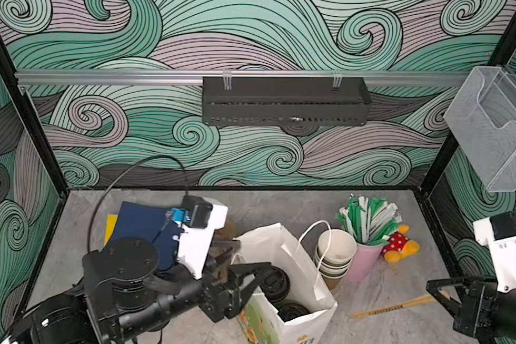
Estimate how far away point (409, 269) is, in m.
1.049
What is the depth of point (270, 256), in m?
0.903
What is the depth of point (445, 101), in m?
1.041
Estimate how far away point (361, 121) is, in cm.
92.9
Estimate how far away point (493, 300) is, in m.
0.435
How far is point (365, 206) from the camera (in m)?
0.926
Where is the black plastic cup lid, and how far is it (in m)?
(297, 310), 0.825 m
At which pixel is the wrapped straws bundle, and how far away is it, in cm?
(371, 222), 94.6 cm
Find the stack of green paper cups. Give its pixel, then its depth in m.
(335, 261), 0.872 m
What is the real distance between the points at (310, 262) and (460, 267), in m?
0.615
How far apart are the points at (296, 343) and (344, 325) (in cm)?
23.4
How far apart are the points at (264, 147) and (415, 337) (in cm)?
65.3
